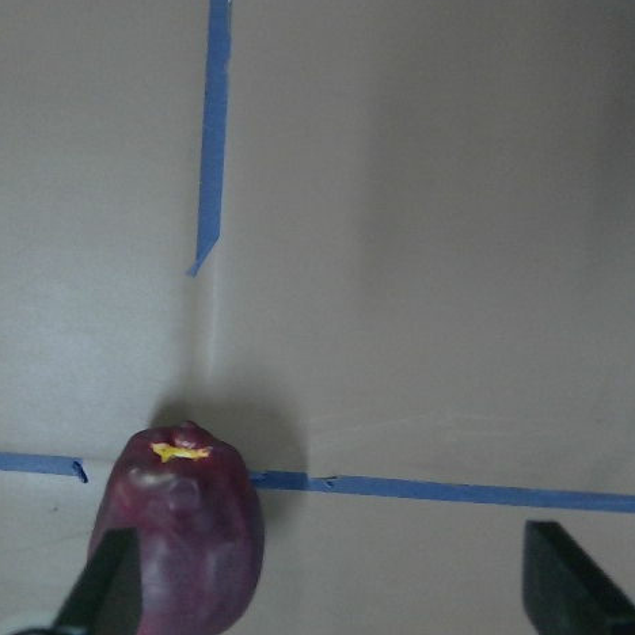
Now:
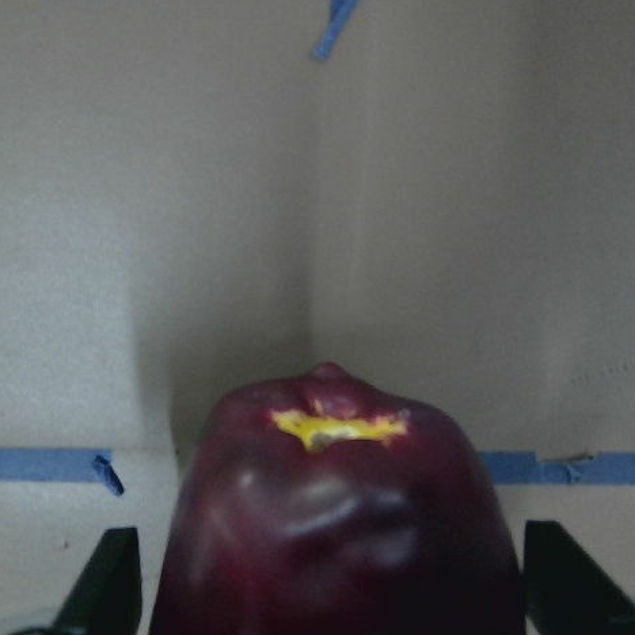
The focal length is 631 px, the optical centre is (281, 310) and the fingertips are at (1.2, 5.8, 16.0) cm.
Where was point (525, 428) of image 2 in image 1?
[300, 460]
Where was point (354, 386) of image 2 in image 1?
[199, 432]
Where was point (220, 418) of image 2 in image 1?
[129, 445]
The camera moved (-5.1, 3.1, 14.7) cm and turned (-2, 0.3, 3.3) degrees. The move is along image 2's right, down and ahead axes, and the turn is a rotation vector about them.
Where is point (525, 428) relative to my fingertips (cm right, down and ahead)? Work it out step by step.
Match in image 1: (300, 460)
Lens distortion: small
Without the rotation = (300, 460) rotated by (2, -0.3, -3.3) degrees = (304, 436)
Parallax in x = 304 − 525 = -221 px
Pixels from centre = 304 − 281 = 23 px
Depth = (focal length × move right − pixels from centre × move ahead) ÷ parallax = (631 × (-5.1) − 23 × 14.7) ÷ (-221) = (-3218.1 − 338.1) ÷ (-221) = -3556.2 ÷ (-221) = 16.1 cm
Right of the camera = (x − centre x) × depth ÷ focal length = (525 − 281) × 16.1 ÷ 631 = 6.2 cm
Down from the camera = (y − centre y) × depth ÷ focal length = (428 − 310) × 16.1 ÷ 631 = 3.0 cm
From the fingertips = (right, down, depth) − fingertips = (6.2, 3.0, 16.1) − (1.2, 5.8, 16.0) = (5.0, -2.8, 0.1) cm
Between the fingers? no
